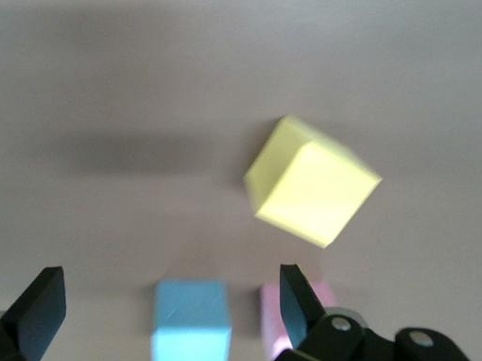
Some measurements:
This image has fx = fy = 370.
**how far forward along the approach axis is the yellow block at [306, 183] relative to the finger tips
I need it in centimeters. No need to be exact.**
About 9 centimeters along the axis.

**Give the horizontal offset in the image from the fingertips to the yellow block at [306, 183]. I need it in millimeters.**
Probably 87 millimeters to the right.

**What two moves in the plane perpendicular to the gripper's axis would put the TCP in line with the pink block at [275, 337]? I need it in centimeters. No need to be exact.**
To line the gripper up with the pink block at [275, 337] in its own frame, it should move 8 centimeters to the right and 12 centimeters down.

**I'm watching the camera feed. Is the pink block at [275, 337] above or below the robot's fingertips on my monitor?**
In the camera image, the pink block at [275, 337] is below the robot's fingertips.

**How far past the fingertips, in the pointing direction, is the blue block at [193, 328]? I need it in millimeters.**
The blue block at [193, 328]: 125 millimeters.

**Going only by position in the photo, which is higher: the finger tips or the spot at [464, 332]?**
In the photo, the finger tips appear higher than the spot at [464, 332].

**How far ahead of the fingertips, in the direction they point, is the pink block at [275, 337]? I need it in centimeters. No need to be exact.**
Looks like 12 centimeters.

